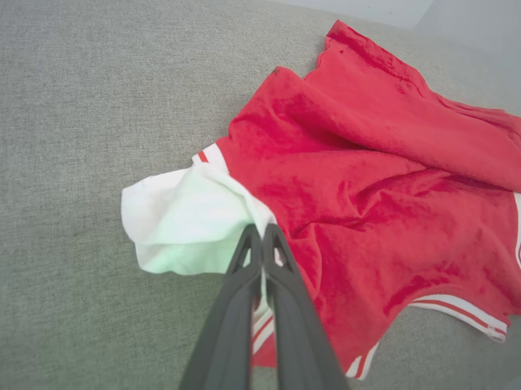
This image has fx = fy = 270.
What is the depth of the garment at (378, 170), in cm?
21.2
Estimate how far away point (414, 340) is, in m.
0.173
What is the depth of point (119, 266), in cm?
13.9
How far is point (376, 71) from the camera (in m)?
0.270
